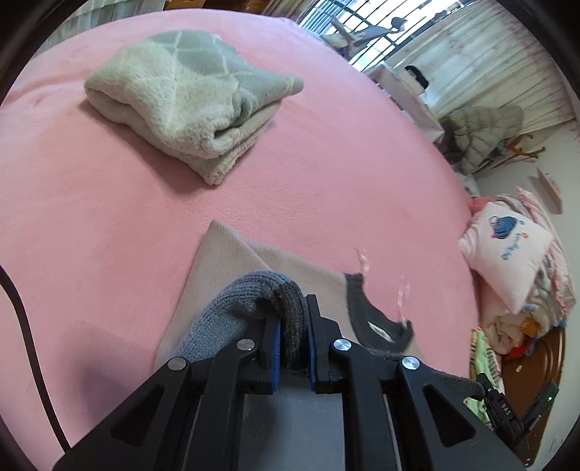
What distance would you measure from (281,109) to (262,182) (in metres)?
0.174

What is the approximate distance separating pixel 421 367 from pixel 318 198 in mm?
253

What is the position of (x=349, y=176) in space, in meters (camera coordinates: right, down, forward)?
(0.101, -0.115, 0.351)

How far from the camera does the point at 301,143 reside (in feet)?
1.032

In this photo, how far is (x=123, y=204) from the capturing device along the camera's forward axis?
15.2cm

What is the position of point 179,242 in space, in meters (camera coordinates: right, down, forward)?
(-0.092, -0.003, 0.172)

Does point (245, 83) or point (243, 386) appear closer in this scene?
point (243, 386)

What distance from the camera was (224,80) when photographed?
17.6cm

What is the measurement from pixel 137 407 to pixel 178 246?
144mm

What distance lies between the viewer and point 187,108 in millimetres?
158

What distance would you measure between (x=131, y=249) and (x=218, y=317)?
10.4cm

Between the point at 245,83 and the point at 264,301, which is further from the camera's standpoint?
the point at 245,83

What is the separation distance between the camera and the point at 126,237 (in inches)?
5.76

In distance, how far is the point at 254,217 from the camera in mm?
225

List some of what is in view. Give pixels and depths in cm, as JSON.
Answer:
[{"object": "sweater", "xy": [232, 268], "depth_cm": 17.7}]

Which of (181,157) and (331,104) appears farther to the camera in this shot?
(331,104)

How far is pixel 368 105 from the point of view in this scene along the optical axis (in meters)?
0.608

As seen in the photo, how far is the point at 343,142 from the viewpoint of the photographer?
0.388 m
